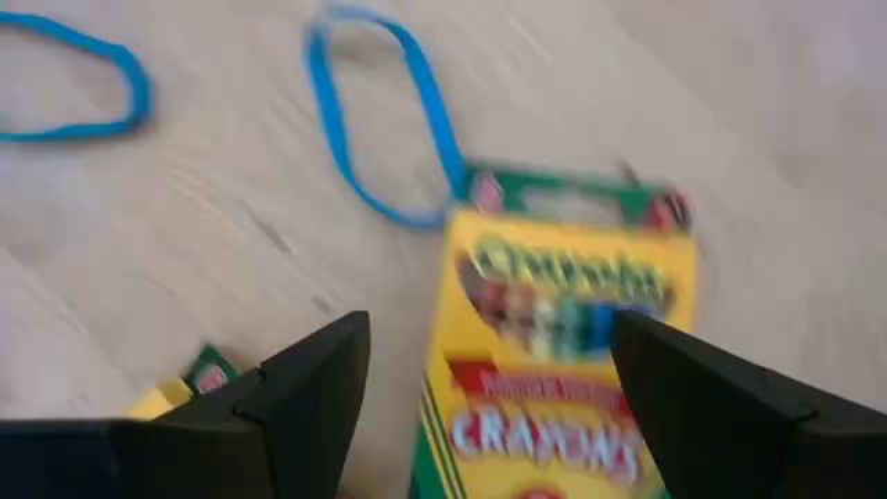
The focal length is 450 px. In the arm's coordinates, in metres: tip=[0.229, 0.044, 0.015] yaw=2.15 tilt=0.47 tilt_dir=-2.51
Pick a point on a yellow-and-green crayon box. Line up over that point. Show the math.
Yellow-and-green crayon box: pixel (575, 374)
Where the gripper would land: (485, 322)
Error right in the picture ≈ 0.025 m
Error up in the picture ≈ -0.015 m
Picture right, in the arm's axes = (cos(yaw), sin(yaw)) = (cos(2.15), sin(2.15)) = (-0.547, 0.837)
Picture up, in the arm's axes = (-sin(yaw), cos(yaw)) = (-0.837, -0.547)
Move = error right * picture right + error up * picture up = 0.025 * (-0.547, 0.837) + (-0.015) * (-0.837, -0.547) = (-0.001, 0.029) m
Goal = tip + move = (0.229, 0.044) + (-0.001, 0.029) = (0.228, 0.073) m
Distance to move = sqrt((-0.001)^2 + 0.029^2) = 0.029 m
Lined up before the move (within 0.02 m)? 0.029 >= 0.02, so no
